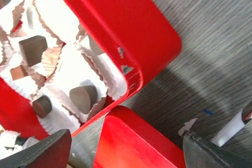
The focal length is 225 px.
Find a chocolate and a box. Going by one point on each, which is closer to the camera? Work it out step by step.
Chocolate: at (32, 49), depth ≈ 23.7 cm
Box: at (130, 25), depth ≈ 13.5 cm
Comparison: 13.5 < 23.7
Closer to the camera: box
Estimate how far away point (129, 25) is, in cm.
13.5
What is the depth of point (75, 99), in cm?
24.4
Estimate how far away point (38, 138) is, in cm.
32.4
